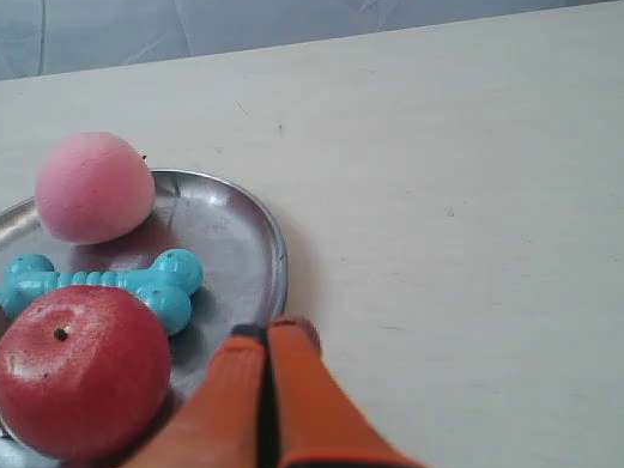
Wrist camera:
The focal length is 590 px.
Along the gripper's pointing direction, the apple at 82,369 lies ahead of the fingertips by 10.5 cm.
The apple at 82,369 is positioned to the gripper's left.
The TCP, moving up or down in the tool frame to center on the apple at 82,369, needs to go 7.4 cm down.
